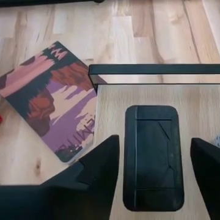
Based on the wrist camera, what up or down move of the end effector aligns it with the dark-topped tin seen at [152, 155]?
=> Down by 3 millimeters.
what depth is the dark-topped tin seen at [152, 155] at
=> 104 millimeters.
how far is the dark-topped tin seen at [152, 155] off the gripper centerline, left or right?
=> Left by 3 millimeters.
